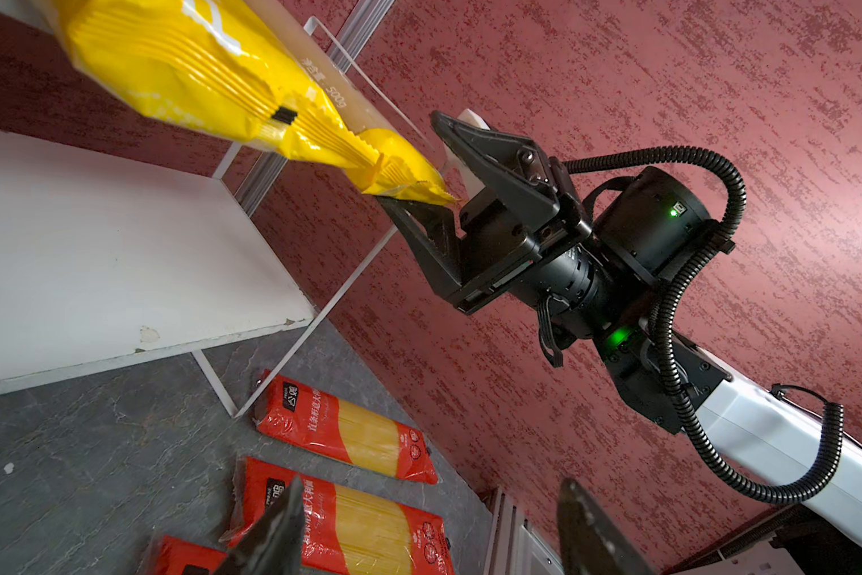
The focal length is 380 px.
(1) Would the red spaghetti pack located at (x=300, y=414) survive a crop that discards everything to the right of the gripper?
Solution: yes
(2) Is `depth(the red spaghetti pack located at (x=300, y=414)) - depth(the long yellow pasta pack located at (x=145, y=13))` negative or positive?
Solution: positive
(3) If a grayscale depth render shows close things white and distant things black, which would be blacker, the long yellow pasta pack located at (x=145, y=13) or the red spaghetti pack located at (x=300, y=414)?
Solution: the red spaghetti pack
